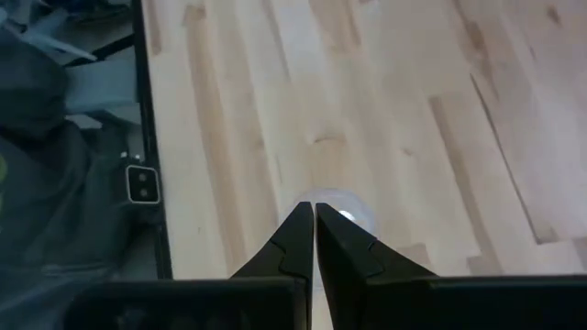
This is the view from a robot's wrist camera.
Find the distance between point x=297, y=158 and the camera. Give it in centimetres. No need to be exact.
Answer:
~32 centimetres
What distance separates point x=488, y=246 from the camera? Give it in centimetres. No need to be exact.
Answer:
~26 centimetres
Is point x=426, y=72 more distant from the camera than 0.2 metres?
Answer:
Yep
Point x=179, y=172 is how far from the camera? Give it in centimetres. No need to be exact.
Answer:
~36 centimetres
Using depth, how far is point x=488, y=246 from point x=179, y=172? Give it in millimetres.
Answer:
~332 millimetres
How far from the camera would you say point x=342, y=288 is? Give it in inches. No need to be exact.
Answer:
~3 inches
